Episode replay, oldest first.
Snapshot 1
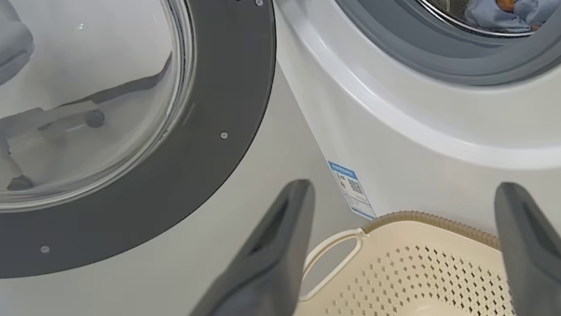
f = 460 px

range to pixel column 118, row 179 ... 52 centimeters
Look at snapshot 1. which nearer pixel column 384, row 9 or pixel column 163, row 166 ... Pixel column 384, row 9
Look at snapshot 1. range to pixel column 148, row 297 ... 81 centimeters
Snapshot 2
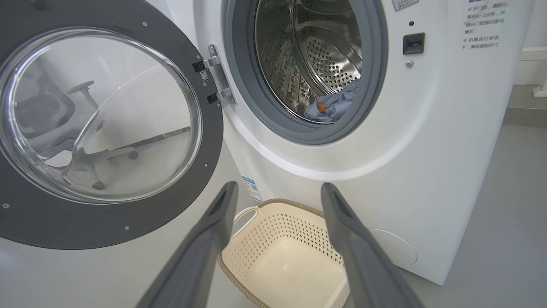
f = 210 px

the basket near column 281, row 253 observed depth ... 56 centimeters
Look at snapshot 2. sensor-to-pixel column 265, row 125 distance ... 49 centimeters
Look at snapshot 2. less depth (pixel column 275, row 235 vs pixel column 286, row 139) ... Pixel column 286, row 139
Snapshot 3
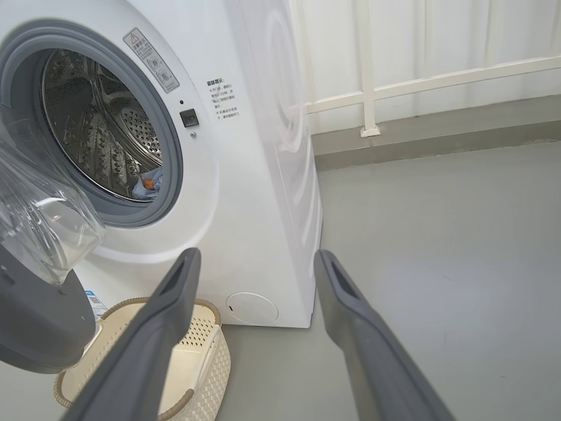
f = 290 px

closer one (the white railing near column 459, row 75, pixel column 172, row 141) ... Pixel column 172, row 141
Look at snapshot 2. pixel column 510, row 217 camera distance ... 42 centimeters
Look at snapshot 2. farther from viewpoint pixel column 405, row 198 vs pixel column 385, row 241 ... Pixel column 385, row 241
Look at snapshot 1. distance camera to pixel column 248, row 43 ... 49 centimeters
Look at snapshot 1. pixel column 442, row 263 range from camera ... 50 centimeters
